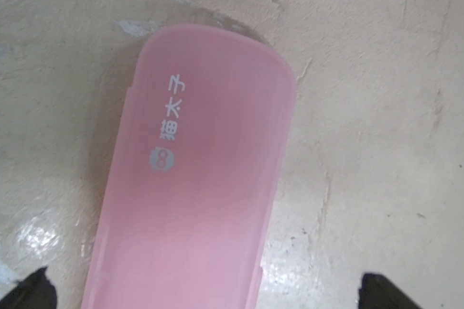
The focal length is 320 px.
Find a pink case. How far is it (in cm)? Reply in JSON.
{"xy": [175, 274], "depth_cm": 13.9}
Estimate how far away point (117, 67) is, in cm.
14.8
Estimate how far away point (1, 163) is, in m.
0.140
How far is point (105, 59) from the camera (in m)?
0.147
